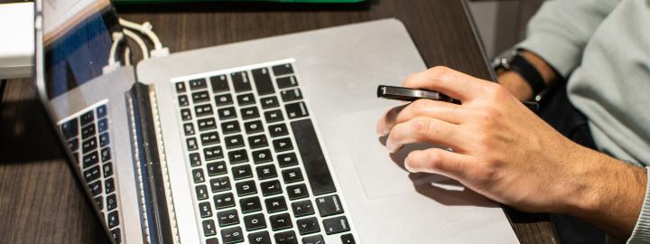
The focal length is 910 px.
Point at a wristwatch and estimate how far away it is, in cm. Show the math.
Pixel: (521, 70)
Edge pixels: (496, 57), (545, 87)
Apparent size = sqrt((545 - 496)**2 + (87 - 57)**2) = 57 px
Real size ~ 6.6 cm
Distance = focal length * real size / apparent size = 910 * 6.6 / 57 = 105.4 cm
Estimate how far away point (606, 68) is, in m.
0.937
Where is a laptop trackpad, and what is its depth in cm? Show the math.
Pixel: (379, 159)
Edge pixels: (338, 117), (461, 190)
Apparent size = sqrt((461 - 338)**2 + (190 - 117)**2) = 143 px
Real size ~ 12.6 cm
Distance = focal length * real size / apparent size = 910 * 12.6 / 143 = 80.2 cm
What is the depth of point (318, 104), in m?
0.851
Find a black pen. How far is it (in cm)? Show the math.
Pixel: (426, 96)
Edge pixels: (377, 90), (538, 107)
Apparent size = sqrt((538 - 377)**2 + (107 - 90)**2) = 162 px
Real size ~ 14.1 cm
Distance = focal length * real size / apparent size = 910 * 14.1 / 162 = 79.2 cm
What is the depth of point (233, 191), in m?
0.782
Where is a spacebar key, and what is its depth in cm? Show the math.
Pixel: (312, 157)
Edge pixels: (299, 120), (326, 193)
Apparent size = sqrt((326 - 299)**2 + (193 - 120)**2) = 78 px
Real size ~ 6.9 cm
Distance = focal length * real size / apparent size = 910 * 6.9 / 78 = 80.5 cm
